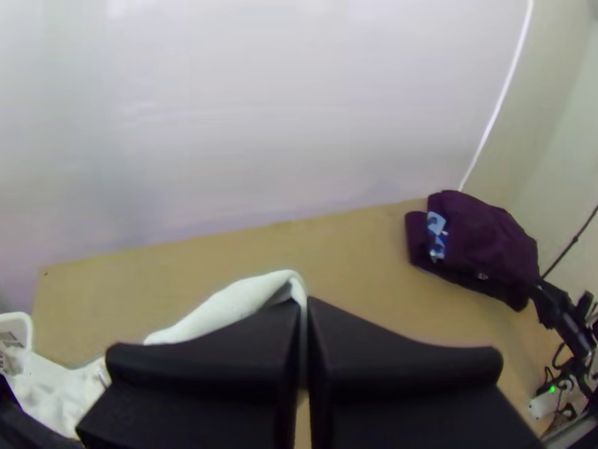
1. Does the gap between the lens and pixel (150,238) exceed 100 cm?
No
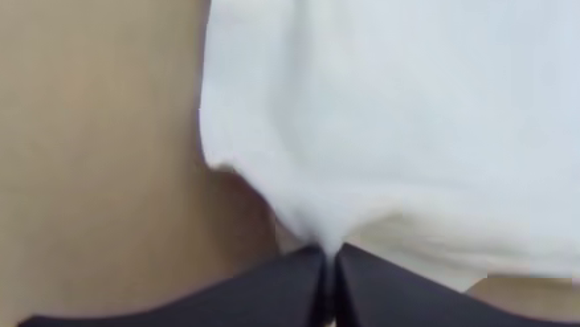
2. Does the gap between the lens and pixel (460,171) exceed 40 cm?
No
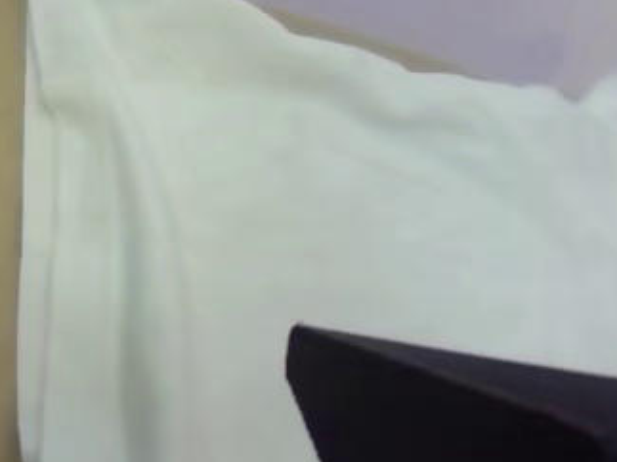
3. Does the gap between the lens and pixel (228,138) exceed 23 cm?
Yes
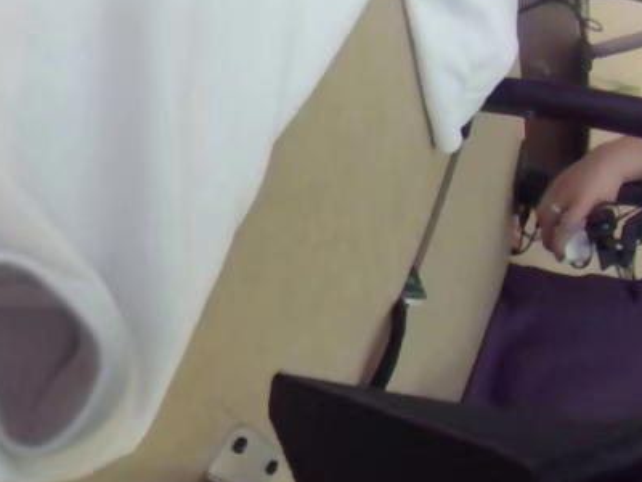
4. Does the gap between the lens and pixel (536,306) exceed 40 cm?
Yes
